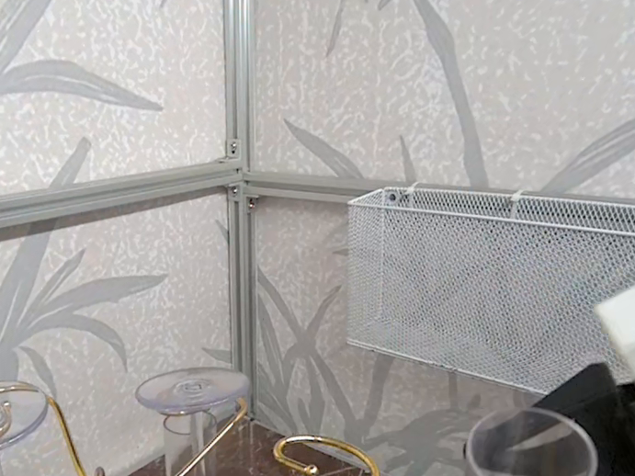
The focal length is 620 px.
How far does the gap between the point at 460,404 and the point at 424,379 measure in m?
0.059

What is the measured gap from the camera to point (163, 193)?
2.873ft

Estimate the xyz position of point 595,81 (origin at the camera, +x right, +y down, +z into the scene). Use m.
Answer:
(0.282, -0.146, 0.743)

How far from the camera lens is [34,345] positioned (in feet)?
2.432

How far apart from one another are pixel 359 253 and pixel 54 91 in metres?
0.418

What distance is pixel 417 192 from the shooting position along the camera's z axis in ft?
2.734

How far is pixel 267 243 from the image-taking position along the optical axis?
1024 millimetres

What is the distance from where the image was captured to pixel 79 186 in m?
0.777

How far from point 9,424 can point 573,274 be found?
1.977 feet

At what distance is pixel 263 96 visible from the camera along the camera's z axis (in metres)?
0.984

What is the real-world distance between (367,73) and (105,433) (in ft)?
1.961

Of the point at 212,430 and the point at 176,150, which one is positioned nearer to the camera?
the point at 212,430

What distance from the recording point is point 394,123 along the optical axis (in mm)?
876

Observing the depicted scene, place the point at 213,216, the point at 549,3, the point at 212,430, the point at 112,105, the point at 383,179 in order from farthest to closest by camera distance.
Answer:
the point at 213,216, the point at 383,179, the point at 112,105, the point at 549,3, the point at 212,430

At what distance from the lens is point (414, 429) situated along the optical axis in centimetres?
92.5

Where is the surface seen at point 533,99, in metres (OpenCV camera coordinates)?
(0.233, -0.137, 0.780)

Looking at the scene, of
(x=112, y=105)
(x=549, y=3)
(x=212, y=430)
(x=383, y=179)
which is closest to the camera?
(x=212, y=430)

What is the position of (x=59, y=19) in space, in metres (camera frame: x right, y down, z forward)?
(-0.310, -0.239, 0.737)

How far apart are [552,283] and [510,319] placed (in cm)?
5.6

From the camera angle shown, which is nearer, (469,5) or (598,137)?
(598,137)

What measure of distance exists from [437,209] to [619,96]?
0.207 meters

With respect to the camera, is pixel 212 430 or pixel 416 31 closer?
pixel 212 430

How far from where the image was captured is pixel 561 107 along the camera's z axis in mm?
764
